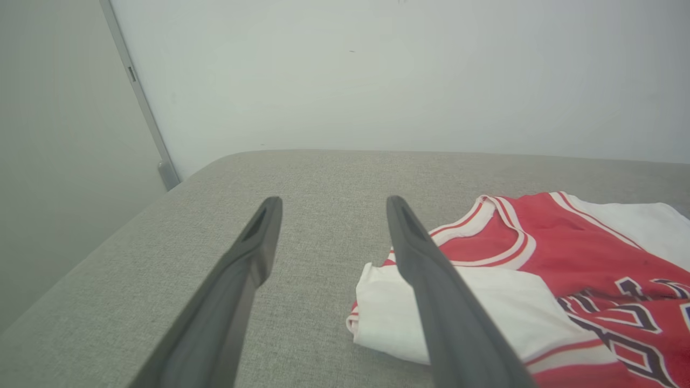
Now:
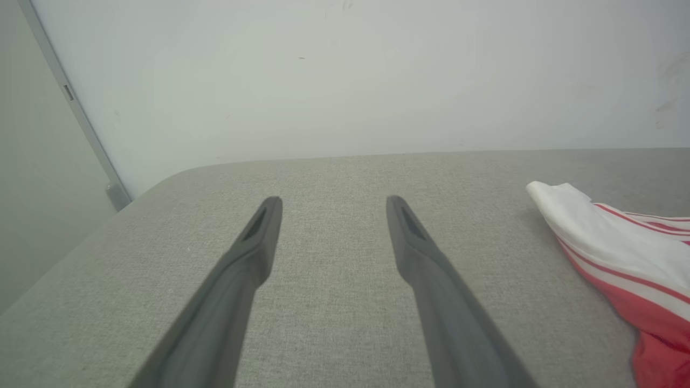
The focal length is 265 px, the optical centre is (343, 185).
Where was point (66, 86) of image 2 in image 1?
[130, 68]
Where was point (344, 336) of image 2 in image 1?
hidden
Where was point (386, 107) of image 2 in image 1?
[432, 104]
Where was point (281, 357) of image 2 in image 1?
[335, 331]
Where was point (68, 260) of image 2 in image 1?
[133, 226]
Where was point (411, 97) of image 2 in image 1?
[459, 95]
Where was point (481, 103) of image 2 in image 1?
[533, 106]
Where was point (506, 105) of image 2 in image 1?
[560, 110]
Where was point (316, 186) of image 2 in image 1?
[363, 177]
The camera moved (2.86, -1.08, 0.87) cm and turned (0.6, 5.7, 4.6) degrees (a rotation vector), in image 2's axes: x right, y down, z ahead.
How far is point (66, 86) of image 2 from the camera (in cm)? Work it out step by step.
Match in image 1: (130, 68)
Lens distortion: too large to triangulate
Depth by eye ≈ 61.7 cm
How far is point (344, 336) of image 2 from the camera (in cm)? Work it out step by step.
Match in image 1: hidden, so can't triangulate
Depth by eye ≈ 19.8 cm
